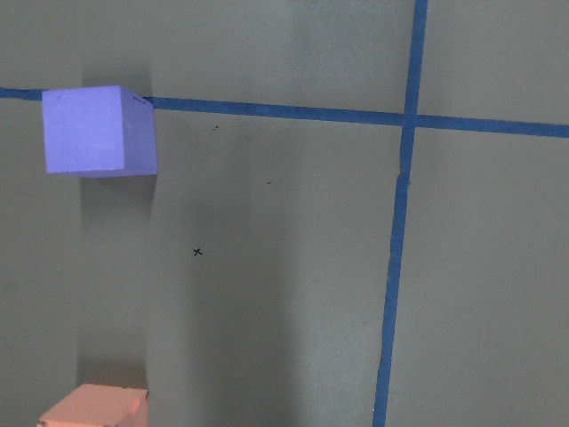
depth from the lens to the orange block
Around 325 mm
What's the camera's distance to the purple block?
Around 294 mm
